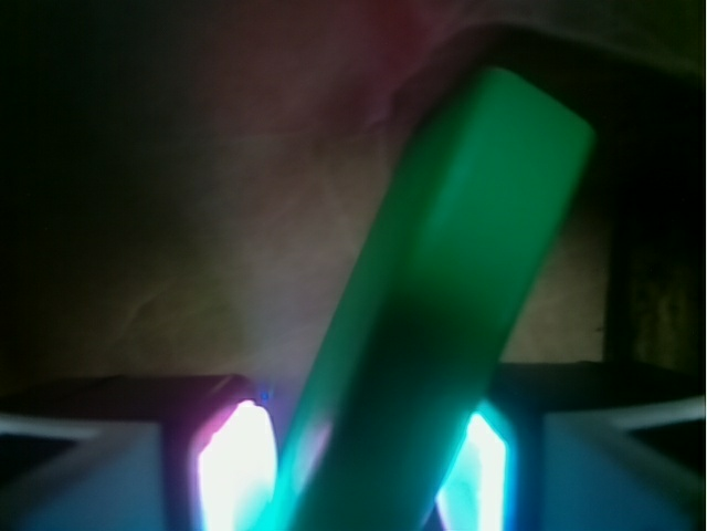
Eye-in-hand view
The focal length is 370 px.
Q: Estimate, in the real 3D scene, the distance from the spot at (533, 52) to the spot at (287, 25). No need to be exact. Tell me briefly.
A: Roughly 7 cm.
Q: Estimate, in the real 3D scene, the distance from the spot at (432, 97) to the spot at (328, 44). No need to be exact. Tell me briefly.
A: Roughly 3 cm.
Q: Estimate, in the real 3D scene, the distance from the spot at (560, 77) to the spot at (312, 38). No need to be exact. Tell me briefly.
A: Roughly 8 cm.
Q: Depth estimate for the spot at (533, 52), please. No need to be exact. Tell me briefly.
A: Looks like 11 cm.
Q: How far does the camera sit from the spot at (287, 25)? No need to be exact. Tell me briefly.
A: It's 10 cm away.
